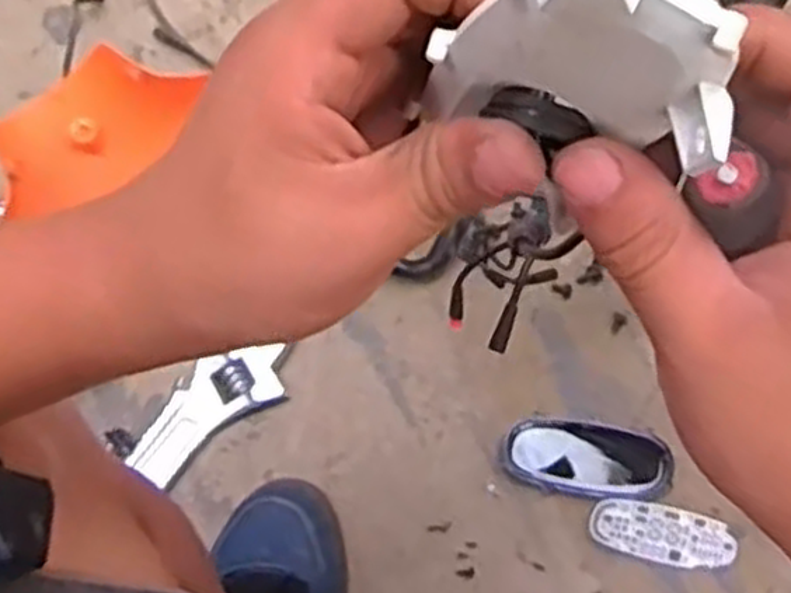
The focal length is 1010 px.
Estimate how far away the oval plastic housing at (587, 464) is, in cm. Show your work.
Edges: (502, 447), (673, 475)
Physical size ≈ 13.6 cm
Size in the image = √((673 − 502)² + (475 − 447)²) = 173 px
Depth = focal length × physical size / size in the image = 1010 × 13.6 / 173 = 79.4 cm
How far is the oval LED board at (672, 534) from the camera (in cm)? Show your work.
Edges: (588, 518), (737, 553)
Physical size ≈ 11.8 cm
Size in the image = √((737 − 588)² + (553 − 518)²) = 153 px
Depth = focal length × physical size / size in the image = 1010 × 11.8 / 153 = 77.9 cm
